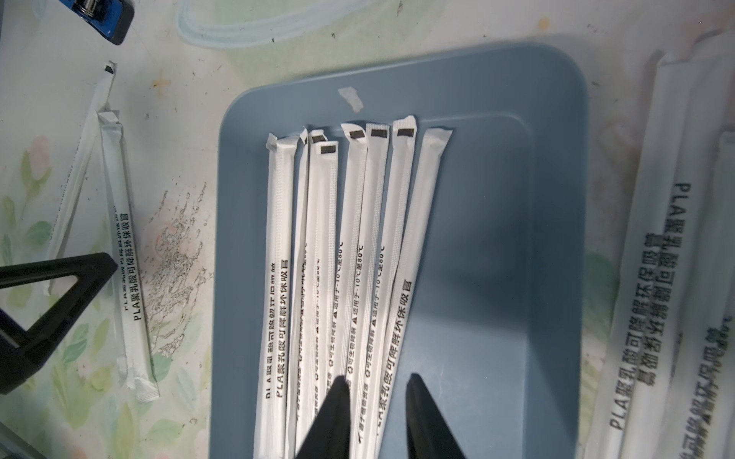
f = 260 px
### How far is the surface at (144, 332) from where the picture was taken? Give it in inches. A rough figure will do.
9 in

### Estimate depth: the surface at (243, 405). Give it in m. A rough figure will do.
0.18 m

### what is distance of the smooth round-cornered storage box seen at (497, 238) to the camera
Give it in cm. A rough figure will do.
15 cm

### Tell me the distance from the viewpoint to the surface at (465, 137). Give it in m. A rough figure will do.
0.15 m

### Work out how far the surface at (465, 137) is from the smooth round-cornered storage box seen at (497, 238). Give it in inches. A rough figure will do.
2 in

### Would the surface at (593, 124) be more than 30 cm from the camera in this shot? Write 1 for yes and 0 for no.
0

